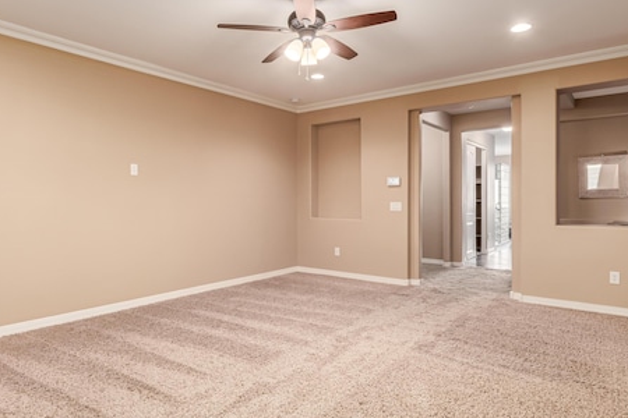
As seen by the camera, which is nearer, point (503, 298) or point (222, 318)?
point (222, 318)

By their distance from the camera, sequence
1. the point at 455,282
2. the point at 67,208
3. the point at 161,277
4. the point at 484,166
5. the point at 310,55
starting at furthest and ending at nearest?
1. the point at 484,166
2. the point at 455,282
3. the point at 161,277
4. the point at 67,208
5. the point at 310,55

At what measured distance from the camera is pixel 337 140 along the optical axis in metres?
6.61

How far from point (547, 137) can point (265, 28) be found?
330 cm

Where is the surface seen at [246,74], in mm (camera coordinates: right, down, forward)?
(-807, -1592, 4926)

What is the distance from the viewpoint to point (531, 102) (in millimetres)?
4692

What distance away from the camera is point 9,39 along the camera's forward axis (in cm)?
352

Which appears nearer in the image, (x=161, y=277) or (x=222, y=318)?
(x=222, y=318)

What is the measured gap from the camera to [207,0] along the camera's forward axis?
3.07m

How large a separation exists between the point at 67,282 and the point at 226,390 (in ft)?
7.67

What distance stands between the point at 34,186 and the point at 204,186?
6.26 feet

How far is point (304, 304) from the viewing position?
457cm

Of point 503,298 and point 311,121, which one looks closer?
point 503,298

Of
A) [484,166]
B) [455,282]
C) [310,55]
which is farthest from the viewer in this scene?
[484,166]

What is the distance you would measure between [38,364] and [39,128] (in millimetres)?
2078

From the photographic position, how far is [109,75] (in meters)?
4.25

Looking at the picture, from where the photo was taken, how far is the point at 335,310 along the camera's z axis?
4.35 m

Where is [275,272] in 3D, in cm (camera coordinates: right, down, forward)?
(-58, 94, 623)

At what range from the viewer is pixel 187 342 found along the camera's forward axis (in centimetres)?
333

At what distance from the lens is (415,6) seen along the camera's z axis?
3232 mm

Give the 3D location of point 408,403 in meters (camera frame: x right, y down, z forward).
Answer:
(0.52, 1.08, 2.35)

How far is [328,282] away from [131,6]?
4.00 m

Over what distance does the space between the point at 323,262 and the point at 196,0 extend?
4219 mm
